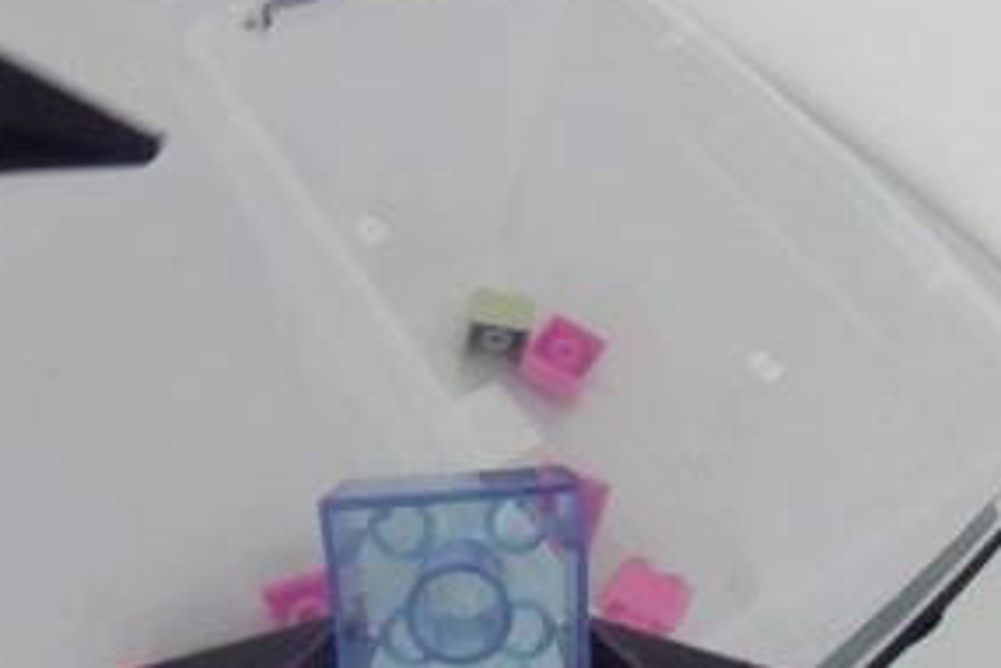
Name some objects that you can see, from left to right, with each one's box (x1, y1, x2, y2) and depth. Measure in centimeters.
pink toy brick: [262, 570, 329, 626]; 30.3 cm
pink toy brick: [518, 315, 609, 402]; 38.0 cm
pink toy brick: [598, 556, 693, 637]; 30.7 cm

